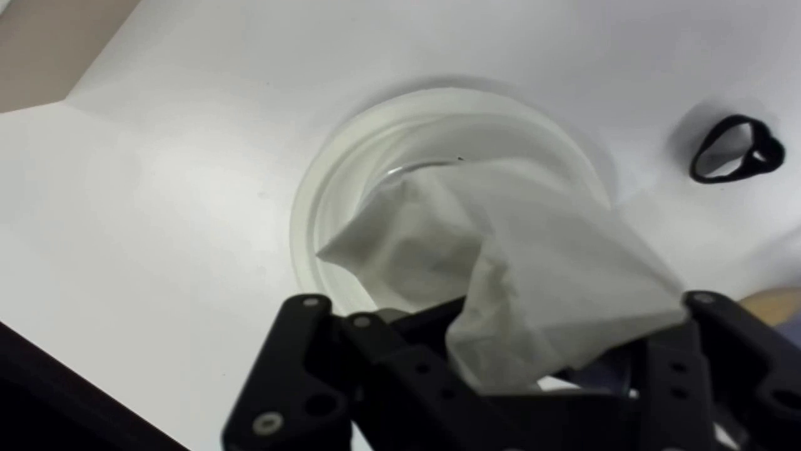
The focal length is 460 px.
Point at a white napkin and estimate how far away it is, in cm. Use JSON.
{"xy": [482, 229], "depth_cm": 13.8}
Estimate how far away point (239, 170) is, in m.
0.224
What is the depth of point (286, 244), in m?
0.238
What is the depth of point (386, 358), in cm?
9.4
